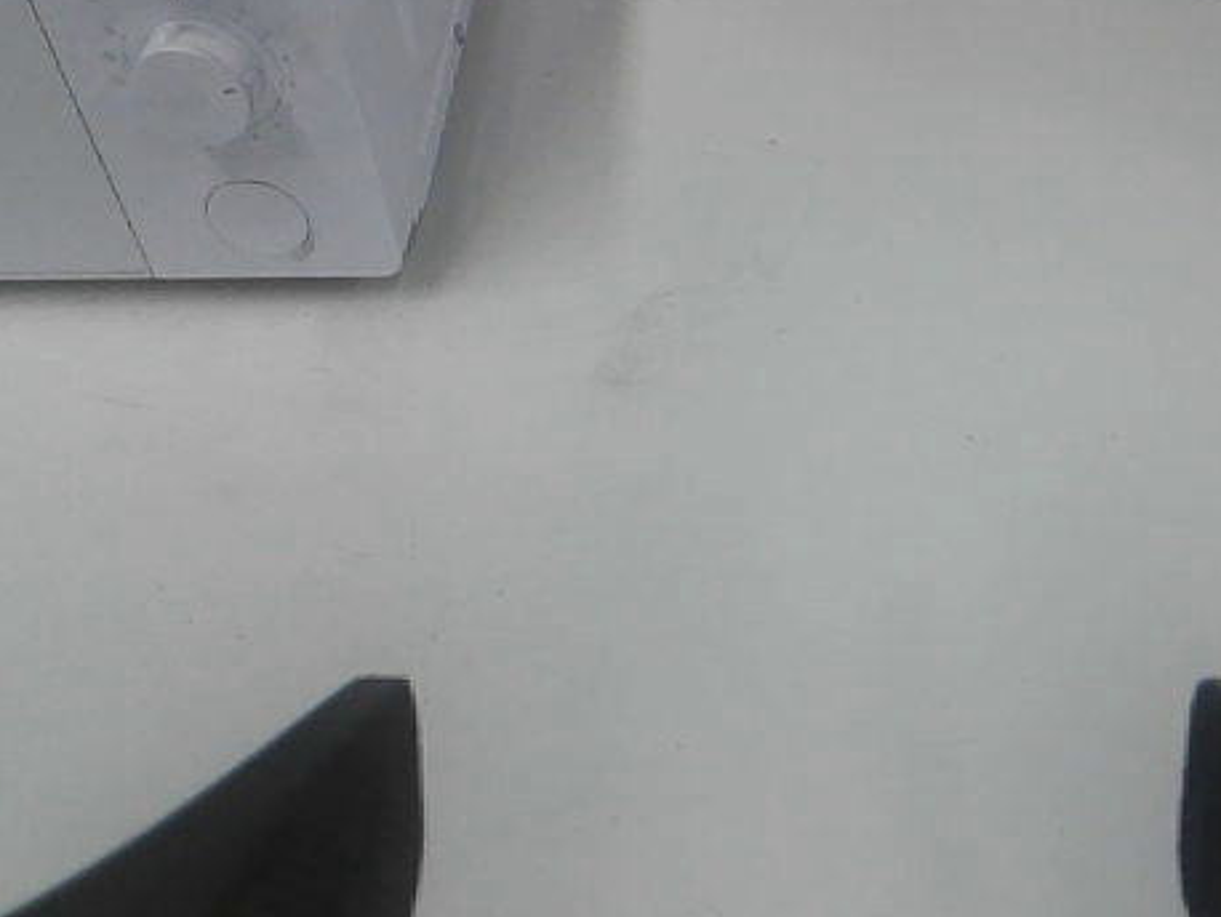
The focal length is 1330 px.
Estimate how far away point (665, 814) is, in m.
0.384
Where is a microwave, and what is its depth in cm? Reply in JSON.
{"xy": [211, 22], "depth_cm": 43.1}
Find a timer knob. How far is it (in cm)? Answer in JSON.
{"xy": [201, 89], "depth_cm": 43.0}
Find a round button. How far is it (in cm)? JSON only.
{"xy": [259, 219], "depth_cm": 49.0}
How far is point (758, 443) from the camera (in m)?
0.481
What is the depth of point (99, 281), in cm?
53.2
